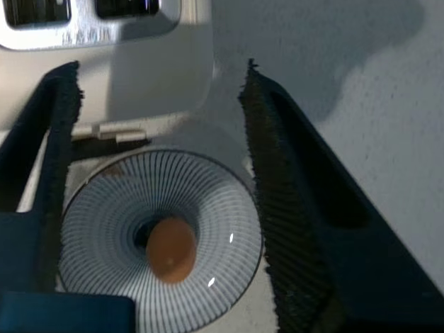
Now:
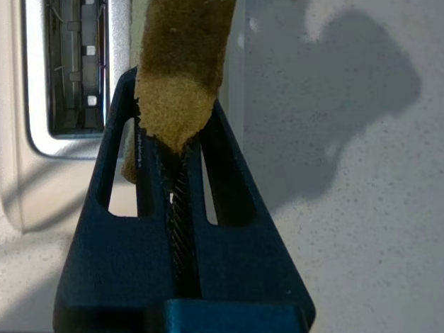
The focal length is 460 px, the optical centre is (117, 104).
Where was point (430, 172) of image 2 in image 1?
[417, 64]
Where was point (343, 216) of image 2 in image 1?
[330, 114]
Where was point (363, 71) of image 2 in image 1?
out of view
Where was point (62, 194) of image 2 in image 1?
[25, 84]
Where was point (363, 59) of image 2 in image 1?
out of view
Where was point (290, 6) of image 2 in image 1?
out of view
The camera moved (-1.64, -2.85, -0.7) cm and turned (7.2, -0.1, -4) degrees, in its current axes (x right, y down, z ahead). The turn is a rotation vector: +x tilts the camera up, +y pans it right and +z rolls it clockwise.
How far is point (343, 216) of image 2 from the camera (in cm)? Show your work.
Same point in image 1: (330, 114)
Lens distortion: small
Corrected for the turn = (330, 114) rotated by (-7.2, 0.1, 4) degrees = (330, 187)
Disparity in y = 187 - 216 = -29 px
Pixels from centre = 187 - 104 = 83 px
Depth = (focal length * move down - pixels from centre * move ahead) / disparity = (460 * (-2.85) - 83 * (-0.7)) / (-29) = (-1311 - (-58.1)) / (-29) = -1252.9 / (-29) = 43.2 cm
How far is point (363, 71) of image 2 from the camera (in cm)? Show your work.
Same point in image 1: out of view, so can't triangulate
Estimated depth ≈ 41.2 cm
